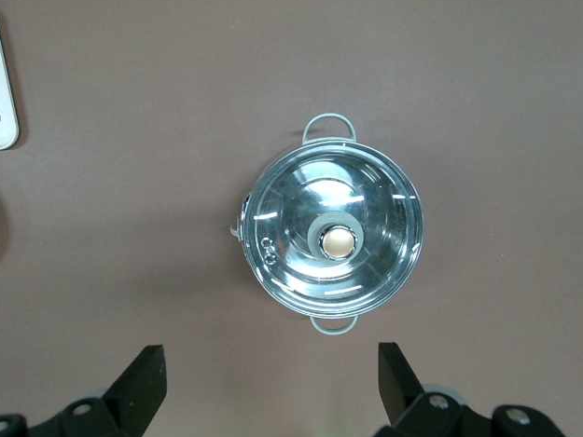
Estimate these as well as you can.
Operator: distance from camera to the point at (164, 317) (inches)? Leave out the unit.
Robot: 25.0
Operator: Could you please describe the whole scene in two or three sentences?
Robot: A pot with a clear, shiny lid and two loop handles sits on a plain brownish surface, seen from above. Two black gripper fingers reach in from the bottom corners. Part of a white object with a rounded corner shows at the left edge.
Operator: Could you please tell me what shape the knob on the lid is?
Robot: The knob is round.
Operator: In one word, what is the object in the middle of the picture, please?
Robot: Pot
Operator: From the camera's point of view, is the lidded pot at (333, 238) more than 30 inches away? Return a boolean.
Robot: false
